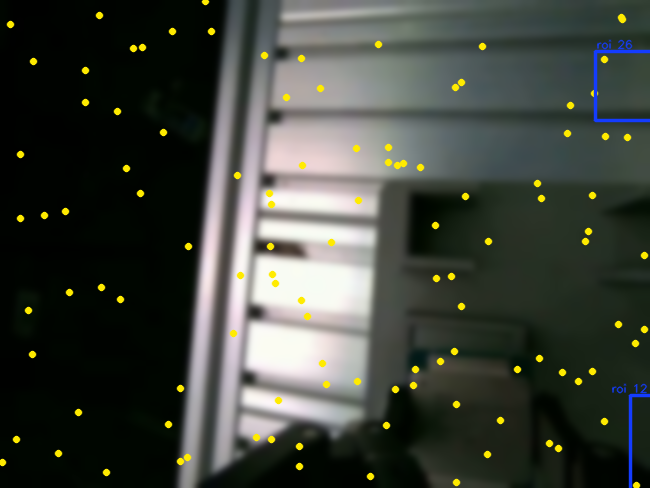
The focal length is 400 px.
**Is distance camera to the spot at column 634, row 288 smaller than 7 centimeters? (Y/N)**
N

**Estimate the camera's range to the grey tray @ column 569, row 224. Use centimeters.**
About 18.4 centimeters from the camera.

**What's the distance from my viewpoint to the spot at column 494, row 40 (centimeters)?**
I'd say 20.5 centimeters.

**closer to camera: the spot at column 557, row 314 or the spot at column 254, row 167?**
The spot at column 557, row 314 is in front.

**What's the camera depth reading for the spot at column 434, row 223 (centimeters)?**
Approximately 20.3 centimeters.

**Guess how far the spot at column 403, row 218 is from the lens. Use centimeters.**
That's 19.8 centimeters.

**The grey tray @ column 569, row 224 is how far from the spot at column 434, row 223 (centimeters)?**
roughly 6.1 centimeters

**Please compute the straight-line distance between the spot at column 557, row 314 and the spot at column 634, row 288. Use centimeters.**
About 3.3 centimeters apart.

